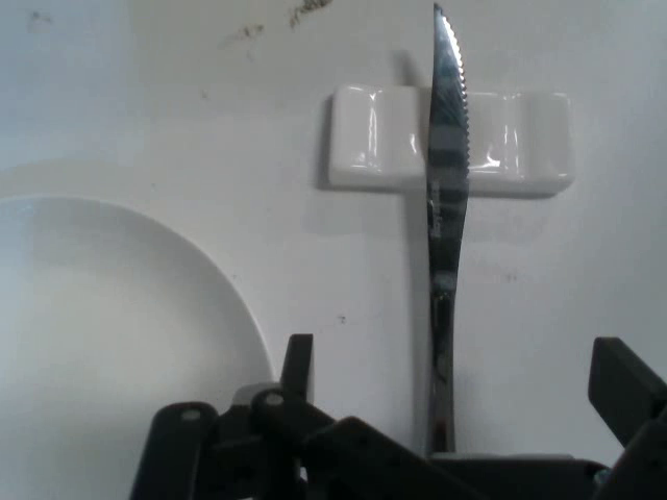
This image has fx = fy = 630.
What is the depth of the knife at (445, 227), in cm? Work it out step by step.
Physical size ≈ 1.4 cm
Edge pixels: (427, 227), (463, 227)
Size in pixels = 463 - 427 = 36 px
Distance from the camera = focal length × physical size / size in pixels = 630 × 1.4 / 36 = 24.5 cm
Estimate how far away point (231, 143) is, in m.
0.276
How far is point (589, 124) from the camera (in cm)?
27.9
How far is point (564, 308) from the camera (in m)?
0.267
